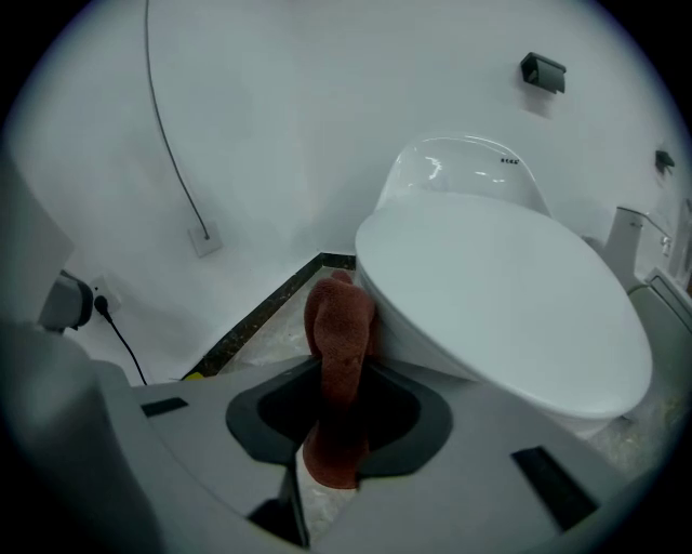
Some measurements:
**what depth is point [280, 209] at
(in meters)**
The estimated depth of point [280, 209] from the camera is 0.666 meters.

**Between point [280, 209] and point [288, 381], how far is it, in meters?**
Straight-line distance, point [288, 381] to point [280, 209]: 0.741 meters.

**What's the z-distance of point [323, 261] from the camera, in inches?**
Looking through the camera, point [323, 261] is about 40.2 inches away.

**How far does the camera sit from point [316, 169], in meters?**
Looking through the camera, point [316, 169] is about 0.752 meters away.

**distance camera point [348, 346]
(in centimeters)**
Point [348, 346] has a depth from the camera of 8.8 centimeters.

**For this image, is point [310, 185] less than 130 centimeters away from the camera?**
Yes

